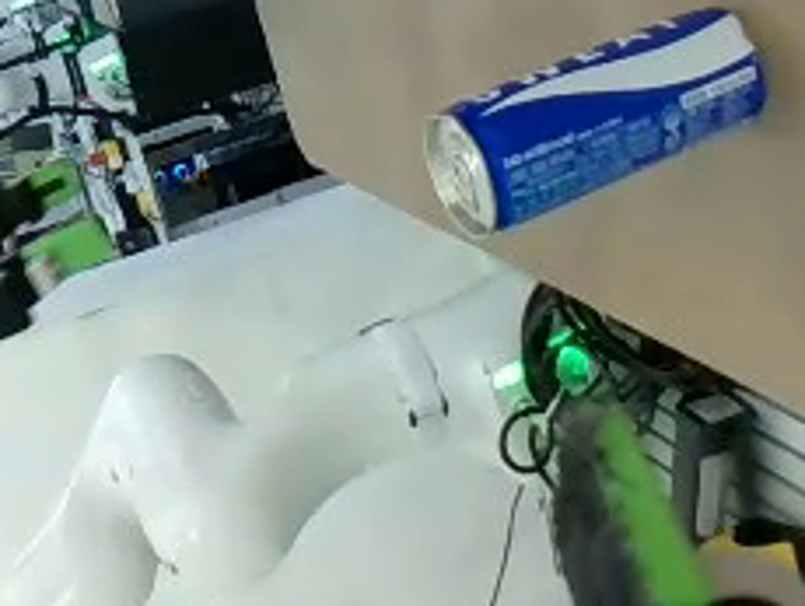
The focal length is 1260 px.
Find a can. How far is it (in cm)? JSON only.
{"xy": [523, 148], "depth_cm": 45.3}
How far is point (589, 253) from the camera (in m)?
0.675
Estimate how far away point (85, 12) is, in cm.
313.7
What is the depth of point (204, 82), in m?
3.472
